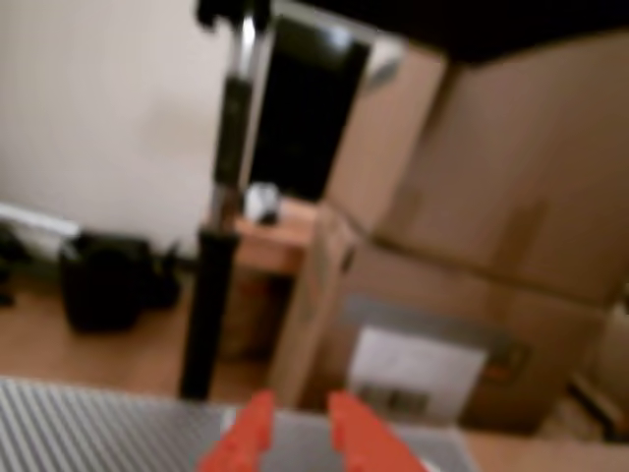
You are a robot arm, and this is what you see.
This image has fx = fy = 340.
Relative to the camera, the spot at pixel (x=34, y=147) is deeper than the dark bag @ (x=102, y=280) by 15.7cm.
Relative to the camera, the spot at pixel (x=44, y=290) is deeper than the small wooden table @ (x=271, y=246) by 25.3cm.
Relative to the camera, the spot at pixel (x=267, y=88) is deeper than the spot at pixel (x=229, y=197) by 88.0cm.
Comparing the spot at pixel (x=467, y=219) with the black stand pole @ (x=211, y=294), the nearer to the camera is the black stand pole @ (x=211, y=294).
